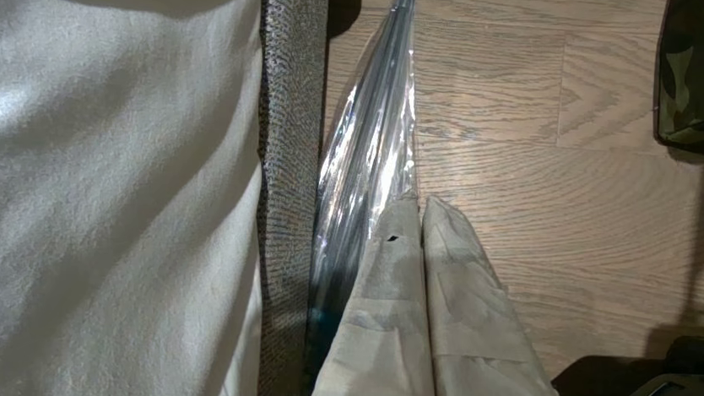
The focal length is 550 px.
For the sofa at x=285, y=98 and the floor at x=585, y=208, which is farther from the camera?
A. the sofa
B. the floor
B
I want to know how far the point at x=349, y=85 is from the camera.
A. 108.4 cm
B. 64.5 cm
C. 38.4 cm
B
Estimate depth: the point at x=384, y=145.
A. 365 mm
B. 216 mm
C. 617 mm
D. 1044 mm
C
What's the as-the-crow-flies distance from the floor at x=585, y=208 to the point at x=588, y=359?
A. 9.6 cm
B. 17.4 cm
B
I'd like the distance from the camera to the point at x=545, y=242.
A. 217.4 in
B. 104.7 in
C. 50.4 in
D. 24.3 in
D
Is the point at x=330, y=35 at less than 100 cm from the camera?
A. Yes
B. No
A
